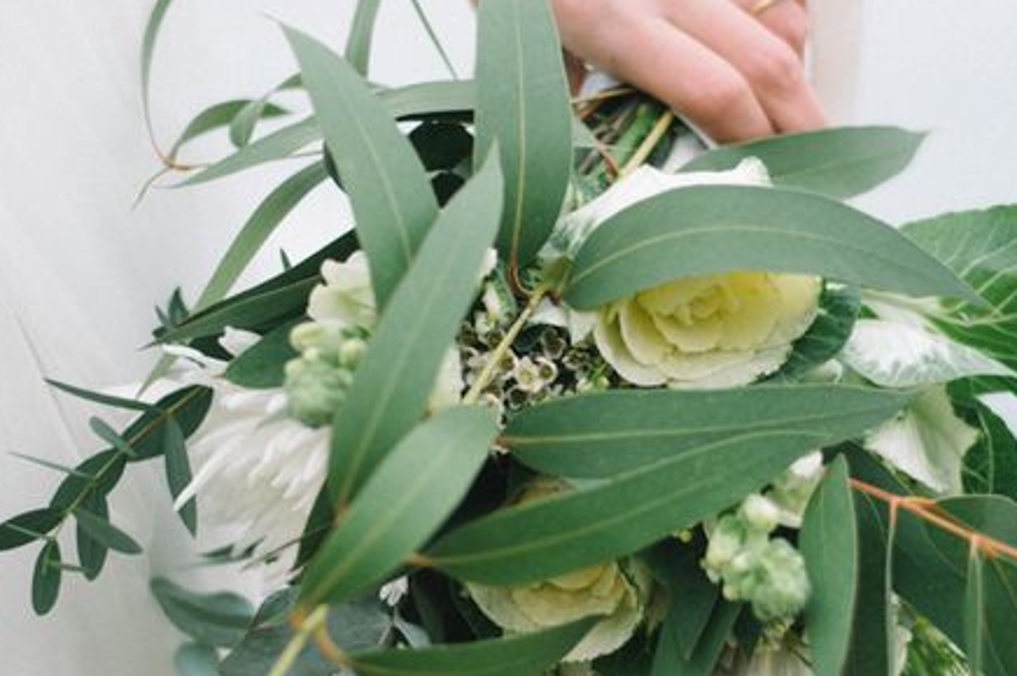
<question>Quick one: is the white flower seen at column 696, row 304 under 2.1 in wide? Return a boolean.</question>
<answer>false</answer>
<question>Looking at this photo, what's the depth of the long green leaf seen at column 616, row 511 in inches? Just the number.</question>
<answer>27.7</answer>
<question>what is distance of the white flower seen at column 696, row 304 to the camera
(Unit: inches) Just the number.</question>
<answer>31.5</answer>
